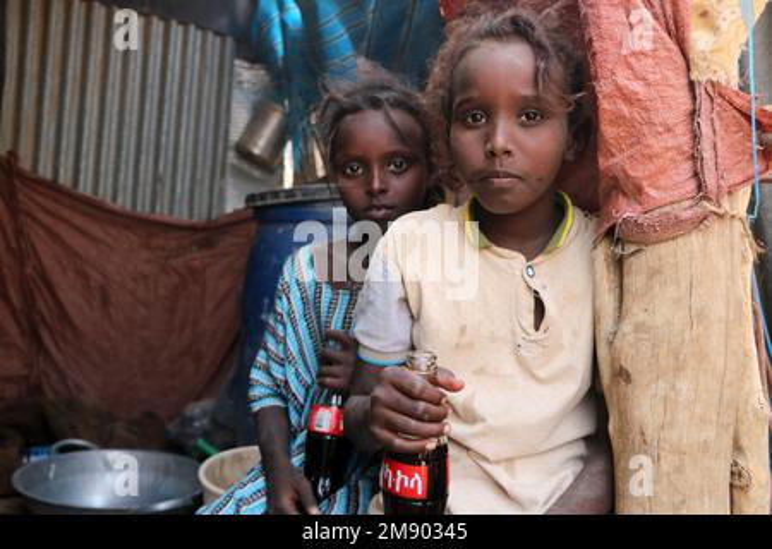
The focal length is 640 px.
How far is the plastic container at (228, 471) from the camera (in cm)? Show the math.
Opposite edges: (202, 491), (258, 447)
Real span ~ 23.3 cm
Apparent span = sqrt((258 - 202)**2 + (491 - 447)**2) = 71 px
Distance from the camera = focal length * real span / apparent span = 640 * 23.3 / 71 = 210.0 cm
